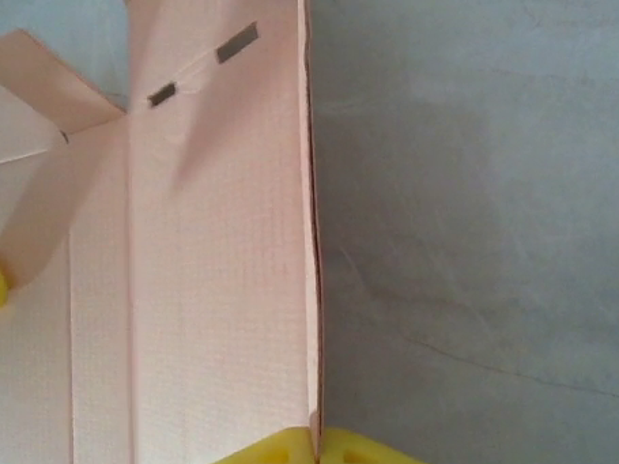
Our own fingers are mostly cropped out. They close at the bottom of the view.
- What side-to-side motion aligns the claw with the paper box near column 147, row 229? Roughly is fine.
- Left by 58mm
- Looking down the gripper's axis, how far ahead of the tips is the paper box? Roughly is fine.
- Approximately 104mm
